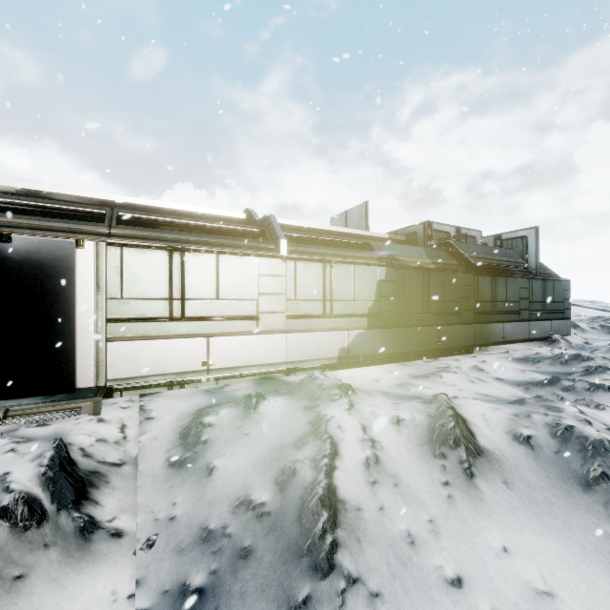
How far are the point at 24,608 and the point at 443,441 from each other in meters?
4.28

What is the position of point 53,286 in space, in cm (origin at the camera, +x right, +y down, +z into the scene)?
(-441, -33, 536)

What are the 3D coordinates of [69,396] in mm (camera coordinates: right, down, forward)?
(-3922, 1513, 5070)

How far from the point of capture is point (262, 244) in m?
7.62

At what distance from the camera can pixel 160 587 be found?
256 centimetres

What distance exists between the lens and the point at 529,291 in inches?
487

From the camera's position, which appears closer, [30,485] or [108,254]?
[30,485]

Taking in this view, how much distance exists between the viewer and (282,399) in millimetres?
4984

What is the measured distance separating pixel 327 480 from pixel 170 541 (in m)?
1.61

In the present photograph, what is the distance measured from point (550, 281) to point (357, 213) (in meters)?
9.28

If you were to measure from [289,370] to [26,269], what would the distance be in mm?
5326

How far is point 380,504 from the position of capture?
3.14m

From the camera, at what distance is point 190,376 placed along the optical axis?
6.28m

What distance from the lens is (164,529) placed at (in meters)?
3.07

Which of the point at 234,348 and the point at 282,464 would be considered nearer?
the point at 282,464

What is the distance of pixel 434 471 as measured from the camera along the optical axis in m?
3.68

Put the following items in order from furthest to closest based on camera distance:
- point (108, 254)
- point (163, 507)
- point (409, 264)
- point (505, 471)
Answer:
point (409, 264)
point (108, 254)
point (505, 471)
point (163, 507)

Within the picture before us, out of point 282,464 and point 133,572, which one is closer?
point 133,572

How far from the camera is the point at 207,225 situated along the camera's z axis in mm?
8031

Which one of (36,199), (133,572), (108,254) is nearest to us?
(133,572)

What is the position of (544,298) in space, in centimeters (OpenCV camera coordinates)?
(1017, -26, 1294)

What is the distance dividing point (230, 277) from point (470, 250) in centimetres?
843

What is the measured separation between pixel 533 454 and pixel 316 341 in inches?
184
